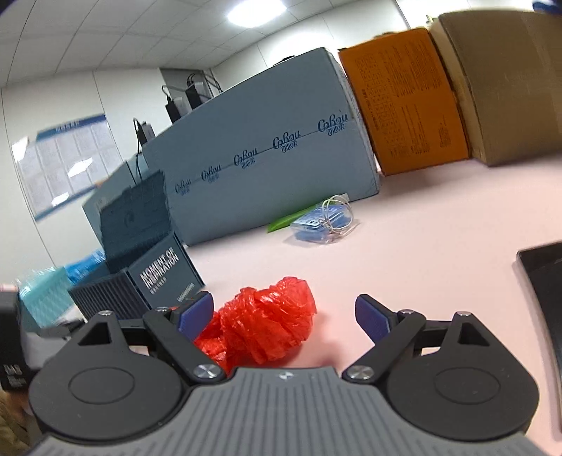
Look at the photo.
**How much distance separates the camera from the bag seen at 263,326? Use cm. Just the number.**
15

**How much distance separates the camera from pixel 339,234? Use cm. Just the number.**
34

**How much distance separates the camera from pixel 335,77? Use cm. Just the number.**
37

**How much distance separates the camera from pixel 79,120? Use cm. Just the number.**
184

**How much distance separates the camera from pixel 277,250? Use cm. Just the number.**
39

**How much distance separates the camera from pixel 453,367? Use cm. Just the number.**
5

